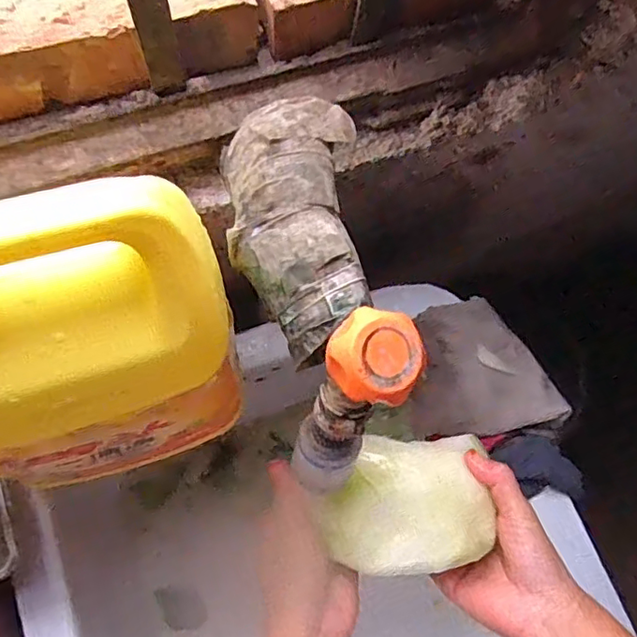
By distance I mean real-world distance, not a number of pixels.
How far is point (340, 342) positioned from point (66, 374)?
0.132m

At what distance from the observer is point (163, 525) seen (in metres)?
0.625

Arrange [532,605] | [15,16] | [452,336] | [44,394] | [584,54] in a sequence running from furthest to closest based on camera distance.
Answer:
[452,336] > [584,54] > [532,605] > [15,16] > [44,394]

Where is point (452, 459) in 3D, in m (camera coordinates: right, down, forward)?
(0.099, 0.104, 0.423)

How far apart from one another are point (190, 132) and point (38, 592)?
0.371m

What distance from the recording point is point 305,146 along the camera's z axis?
30.3 cm

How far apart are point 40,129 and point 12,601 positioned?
1.182 feet

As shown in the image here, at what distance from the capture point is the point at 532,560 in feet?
1.283

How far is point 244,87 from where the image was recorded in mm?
396

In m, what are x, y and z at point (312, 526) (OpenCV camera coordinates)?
(-0.004, 0.147, 0.403)

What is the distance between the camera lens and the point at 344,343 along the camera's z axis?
247 mm

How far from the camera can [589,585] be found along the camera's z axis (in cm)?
48.9

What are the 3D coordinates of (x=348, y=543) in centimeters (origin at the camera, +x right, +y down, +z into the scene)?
(2.1, 15.5, 39.5)

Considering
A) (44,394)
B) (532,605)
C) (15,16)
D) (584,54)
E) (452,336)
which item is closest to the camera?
(44,394)

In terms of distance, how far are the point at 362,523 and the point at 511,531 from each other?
0.107 meters

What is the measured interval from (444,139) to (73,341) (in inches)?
12.14

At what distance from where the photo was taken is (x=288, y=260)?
0.287 m

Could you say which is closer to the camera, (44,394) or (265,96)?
(44,394)

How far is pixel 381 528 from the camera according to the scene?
39.3cm

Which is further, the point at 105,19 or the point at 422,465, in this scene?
the point at 422,465

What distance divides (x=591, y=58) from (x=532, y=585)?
37.6 cm

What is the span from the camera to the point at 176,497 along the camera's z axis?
63.1cm
